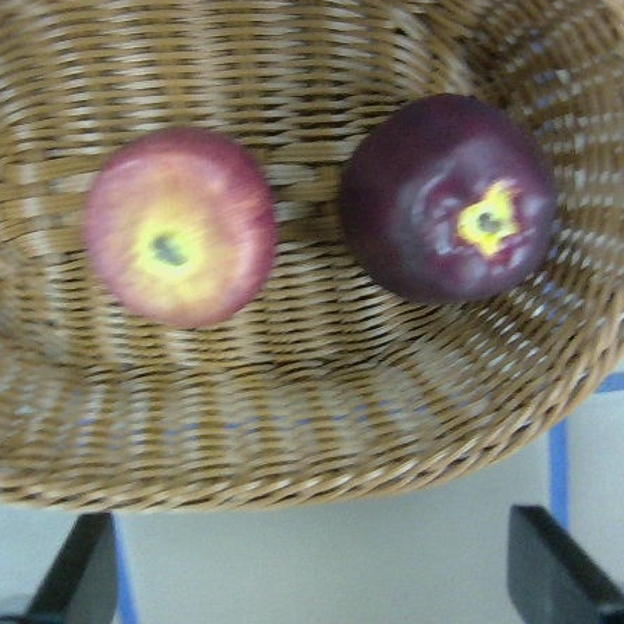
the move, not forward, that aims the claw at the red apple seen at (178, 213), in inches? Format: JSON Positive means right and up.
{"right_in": -1.6, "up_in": 3.0}

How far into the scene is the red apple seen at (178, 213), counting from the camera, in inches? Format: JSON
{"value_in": 8.7}

